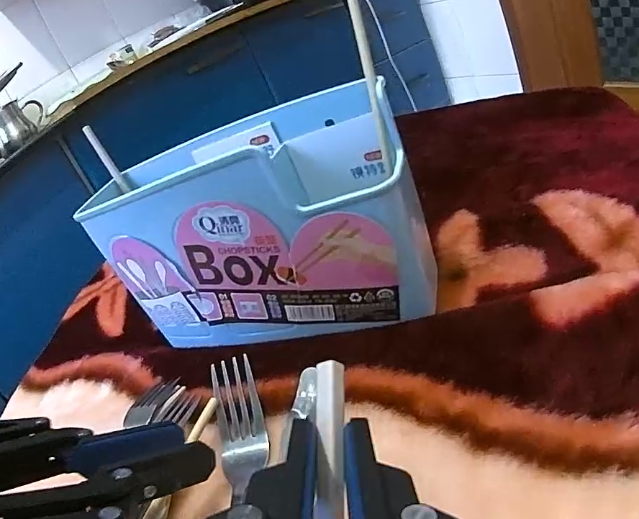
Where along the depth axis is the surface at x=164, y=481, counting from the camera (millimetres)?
around 146 mm
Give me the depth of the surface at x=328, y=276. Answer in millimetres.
around 217 mm
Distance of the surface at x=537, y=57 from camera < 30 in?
no
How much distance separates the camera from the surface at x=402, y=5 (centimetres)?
around 128.1 cm
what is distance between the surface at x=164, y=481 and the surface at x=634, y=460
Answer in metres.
around 0.177 m
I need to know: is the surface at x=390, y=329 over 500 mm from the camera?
no
